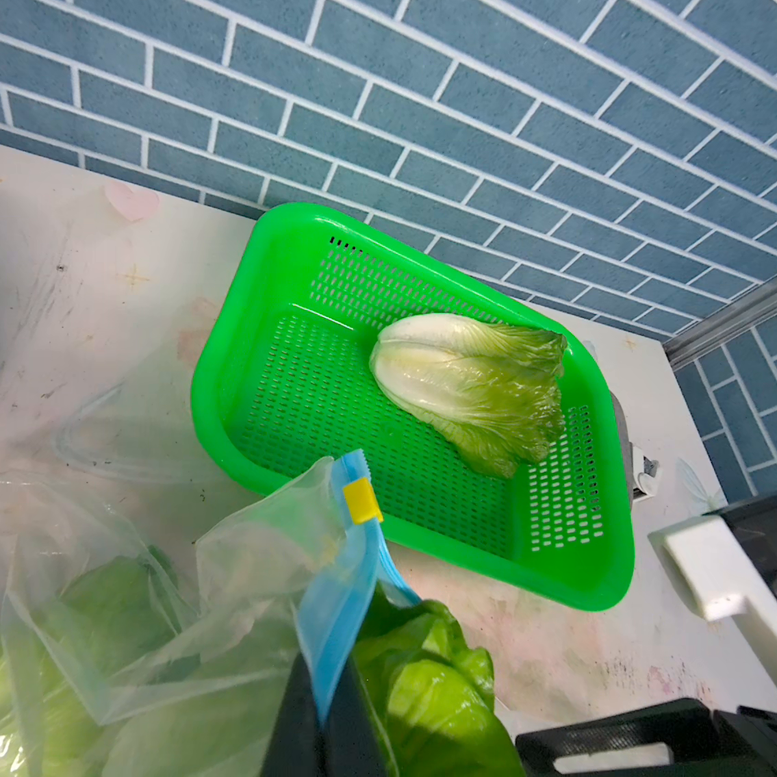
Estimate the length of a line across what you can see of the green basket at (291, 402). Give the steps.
Physical size ≈ 37.4 cm
Edges: (218, 319), (627, 488)
Apparent size = √((627 − 218)² + (488 − 319)²) = 443 px
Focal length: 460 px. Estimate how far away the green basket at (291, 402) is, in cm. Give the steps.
Distance from the camera = focal length × physical size ÷ apparent size = 460 × 37.4 ÷ 443 = 38.8 cm
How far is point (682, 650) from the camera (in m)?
0.482
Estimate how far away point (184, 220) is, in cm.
48.1
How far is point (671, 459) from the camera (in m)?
0.620
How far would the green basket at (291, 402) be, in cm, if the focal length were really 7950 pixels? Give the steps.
Distance from the camera = focal length × physical size ÷ apparent size = 7950 × 37.4 ÷ 443 = 671.2 cm
